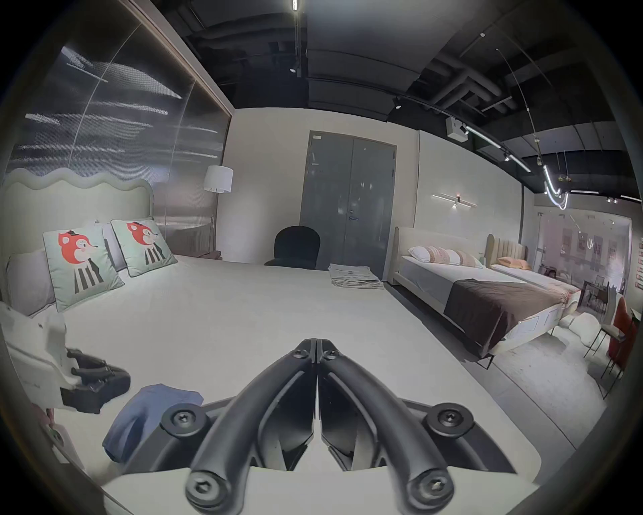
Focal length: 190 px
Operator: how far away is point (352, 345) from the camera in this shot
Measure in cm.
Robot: 52.2 cm
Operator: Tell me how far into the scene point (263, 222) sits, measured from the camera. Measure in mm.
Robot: 2747 mm
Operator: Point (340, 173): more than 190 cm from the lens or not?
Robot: yes
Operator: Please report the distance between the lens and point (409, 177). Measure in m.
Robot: 2.787 m
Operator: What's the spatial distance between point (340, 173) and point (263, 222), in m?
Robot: 1.391 m
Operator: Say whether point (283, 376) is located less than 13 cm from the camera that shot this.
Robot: yes
